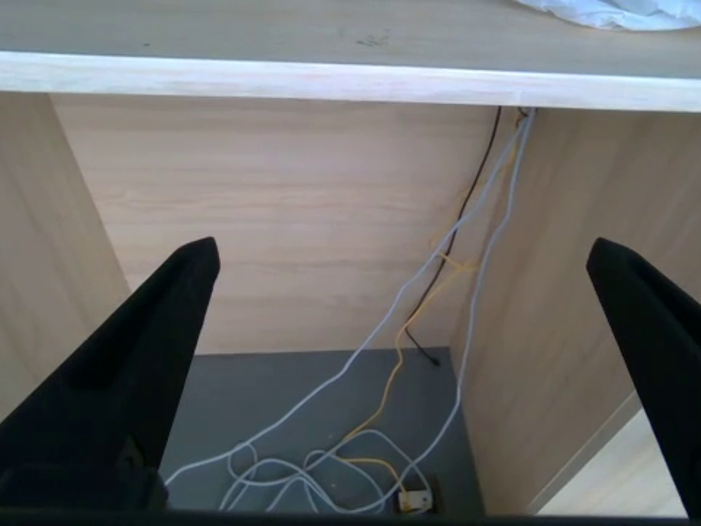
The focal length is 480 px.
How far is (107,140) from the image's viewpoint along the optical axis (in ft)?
2.785

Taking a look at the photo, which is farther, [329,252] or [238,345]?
[238,345]

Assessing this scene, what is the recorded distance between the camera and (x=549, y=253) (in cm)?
76.0

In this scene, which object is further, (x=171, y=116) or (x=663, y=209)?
(x=171, y=116)

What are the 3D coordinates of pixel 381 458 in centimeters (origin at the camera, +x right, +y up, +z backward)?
(7.5, -46.8, -113.2)

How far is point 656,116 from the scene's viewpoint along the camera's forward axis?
516mm

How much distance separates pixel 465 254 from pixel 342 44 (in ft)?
2.863

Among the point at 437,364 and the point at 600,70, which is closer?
the point at 600,70

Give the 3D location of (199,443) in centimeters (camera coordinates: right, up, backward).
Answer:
(-36.2, -43.3, -114.8)

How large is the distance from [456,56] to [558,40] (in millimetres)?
77

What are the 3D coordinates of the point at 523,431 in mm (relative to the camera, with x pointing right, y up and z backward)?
(321, -314, -867)

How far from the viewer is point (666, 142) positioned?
50.1cm

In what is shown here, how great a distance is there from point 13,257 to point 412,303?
2.714 feet

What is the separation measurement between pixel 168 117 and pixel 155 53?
2.105 ft

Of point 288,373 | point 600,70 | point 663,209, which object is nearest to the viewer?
point 600,70

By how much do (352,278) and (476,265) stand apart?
0.293 m

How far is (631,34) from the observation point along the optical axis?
297mm

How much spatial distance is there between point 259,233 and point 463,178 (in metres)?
0.437

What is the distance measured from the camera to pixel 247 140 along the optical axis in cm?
86.4

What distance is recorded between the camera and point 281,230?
1018 millimetres

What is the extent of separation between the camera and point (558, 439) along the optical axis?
73.8 cm

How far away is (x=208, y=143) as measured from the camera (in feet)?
2.831

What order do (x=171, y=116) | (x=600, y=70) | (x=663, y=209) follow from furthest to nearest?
(x=171, y=116), (x=663, y=209), (x=600, y=70)
